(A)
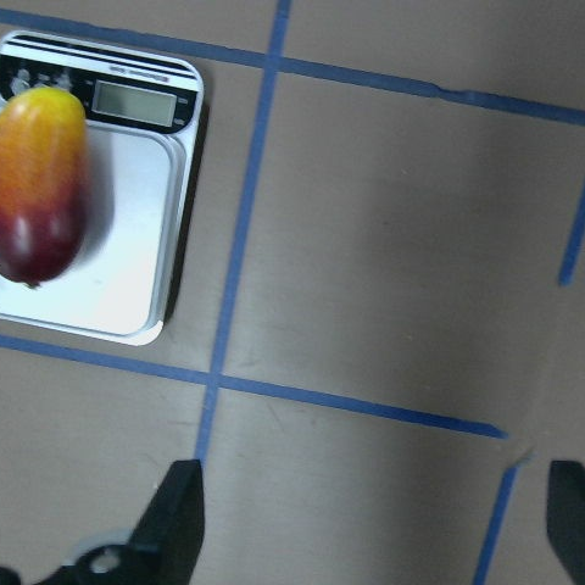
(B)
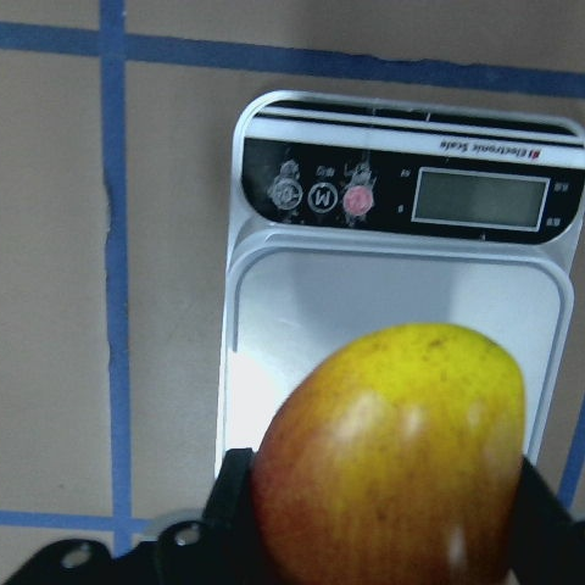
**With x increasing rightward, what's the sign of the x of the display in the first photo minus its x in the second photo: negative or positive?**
negative

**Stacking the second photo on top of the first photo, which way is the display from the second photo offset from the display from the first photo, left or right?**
right

